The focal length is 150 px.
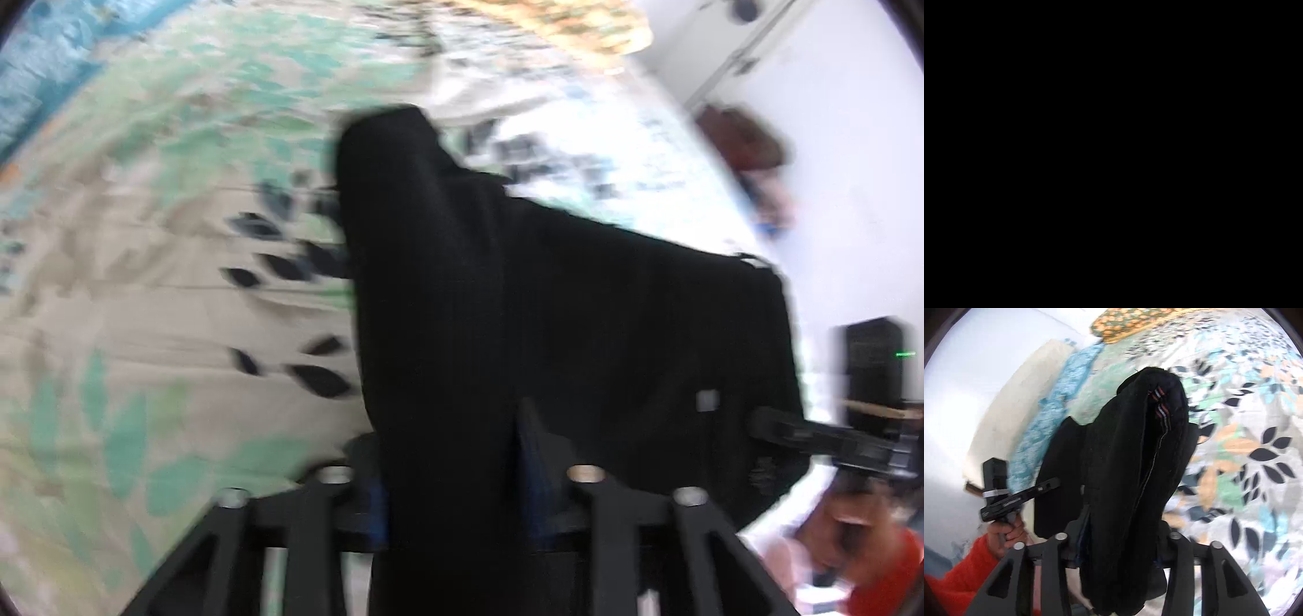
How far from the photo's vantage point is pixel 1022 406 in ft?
3.089

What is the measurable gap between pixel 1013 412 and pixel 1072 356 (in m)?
0.865

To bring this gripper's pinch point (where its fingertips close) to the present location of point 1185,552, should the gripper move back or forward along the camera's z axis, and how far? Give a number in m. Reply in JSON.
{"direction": "back", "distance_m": 0.071}

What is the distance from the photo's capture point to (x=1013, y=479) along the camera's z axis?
76.4 cm

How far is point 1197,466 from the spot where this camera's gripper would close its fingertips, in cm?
14.5

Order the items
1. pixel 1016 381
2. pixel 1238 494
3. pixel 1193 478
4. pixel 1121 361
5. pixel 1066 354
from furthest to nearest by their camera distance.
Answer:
1. pixel 1066 354
2. pixel 1016 381
3. pixel 1121 361
4. pixel 1193 478
5. pixel 1238 494

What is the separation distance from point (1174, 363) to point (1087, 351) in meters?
1.112

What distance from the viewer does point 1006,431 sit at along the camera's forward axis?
0.872 m

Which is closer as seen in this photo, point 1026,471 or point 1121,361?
point 1121,361

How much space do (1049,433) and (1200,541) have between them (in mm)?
880

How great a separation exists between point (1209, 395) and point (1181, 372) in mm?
128

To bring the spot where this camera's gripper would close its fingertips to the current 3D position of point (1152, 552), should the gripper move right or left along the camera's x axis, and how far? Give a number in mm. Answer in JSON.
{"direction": "right", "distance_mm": 20}

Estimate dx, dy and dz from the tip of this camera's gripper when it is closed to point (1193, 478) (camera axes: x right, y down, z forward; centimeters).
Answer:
(11.2, -2.6, 6.3)

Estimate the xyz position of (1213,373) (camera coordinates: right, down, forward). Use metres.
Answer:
(0.212, -0.211, 0.210)

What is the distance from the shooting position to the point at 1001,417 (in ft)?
2.737

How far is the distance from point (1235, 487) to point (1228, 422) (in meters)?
0.110

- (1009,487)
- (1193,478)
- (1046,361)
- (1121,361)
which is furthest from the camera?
(1046,361)

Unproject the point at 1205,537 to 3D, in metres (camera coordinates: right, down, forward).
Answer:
(0.112, 0.083, 0.147)

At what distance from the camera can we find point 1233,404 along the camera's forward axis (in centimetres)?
17.2

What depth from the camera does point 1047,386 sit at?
1.080m

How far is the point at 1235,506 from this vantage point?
13.4cm

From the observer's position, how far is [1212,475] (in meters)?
0.173

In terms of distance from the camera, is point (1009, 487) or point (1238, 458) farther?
point (1009, 487)

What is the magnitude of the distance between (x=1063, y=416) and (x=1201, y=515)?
2.873ft

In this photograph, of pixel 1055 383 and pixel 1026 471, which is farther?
pixel 1055 383

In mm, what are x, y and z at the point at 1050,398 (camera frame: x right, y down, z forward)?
(-528, -592, 1008)

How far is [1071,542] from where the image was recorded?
7.6 centimetres
